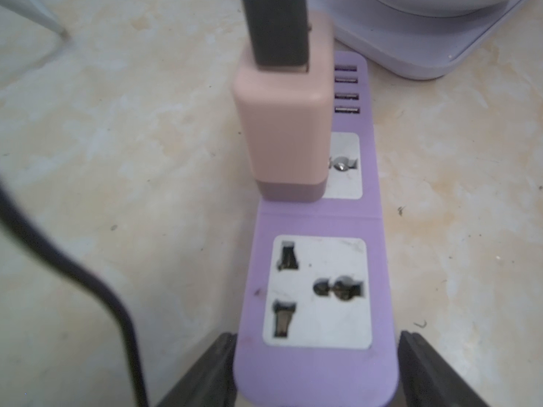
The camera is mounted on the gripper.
[request] Is the gripper going to be short of the purple tray at [419, 46] even after moving 8 cm in the direction it points?
[reply] Yes.
[request] Is the purple tray at [419, 46] leftward or rightward of the gripper?
[reply] right
[request] How far away does the lavender power strip at [304, 375] sit from the point where this was shot? Report lengths in cm. Number only.
[reply] 6.4
[request] In the gripper's frame, where vertically is the purple tray at [419, 46] compared with the gripper's line of pointing? Report lengths in cm. Number only. Use signs: + is down.
[reply] -9.6
